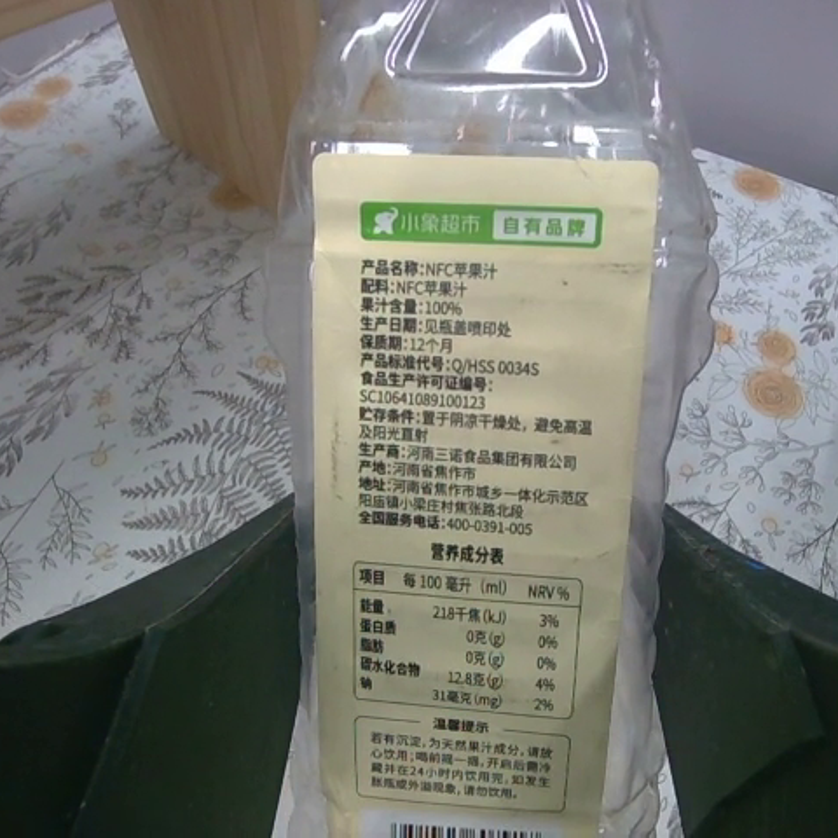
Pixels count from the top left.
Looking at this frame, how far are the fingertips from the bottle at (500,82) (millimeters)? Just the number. 83
